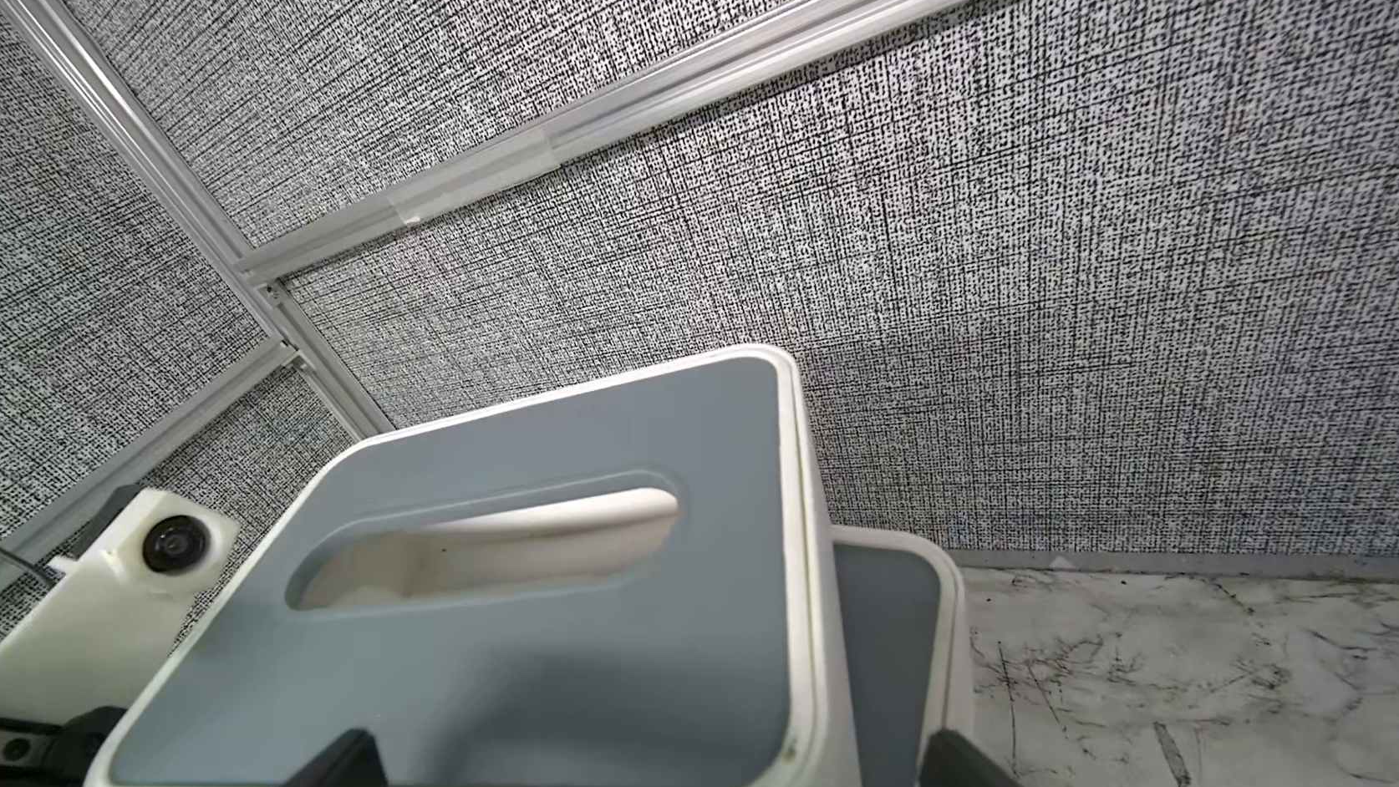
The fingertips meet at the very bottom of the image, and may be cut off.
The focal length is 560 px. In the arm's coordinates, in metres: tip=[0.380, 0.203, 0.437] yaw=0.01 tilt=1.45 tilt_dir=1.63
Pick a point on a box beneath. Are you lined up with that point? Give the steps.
Box beneath: pixel (889, 657)
Where the gripper would land if lowered vertically: (664, 779)
Gap right in the image: about 0.045 m
Gap up in the image: about 0.044 m
Image right, in the arm's axes = (cos(yaw), sin(yaw)) = (cos(0.01), sin(0.01)) = (1.000, 0.010)
Image up, in the arm's axes = (-sin(yaw), cos(yaw)) = (-0.010, 1.000)
Move = gap right * image right + gap up * image up = 0.045 * (1.000, 0.010) + 0.044 * (-0.010, 1.000) = (0.045, 0.044) m
Target = tip + move = (0.380, 0.203) + (0.045, 0.044) = (0.425, 0.247) m
Length of the move = sqrt(0.045^2 + 0.044^2) = 0.063 m
Lined up (within 0.02 m)? 0.063 >= 0.02, so no
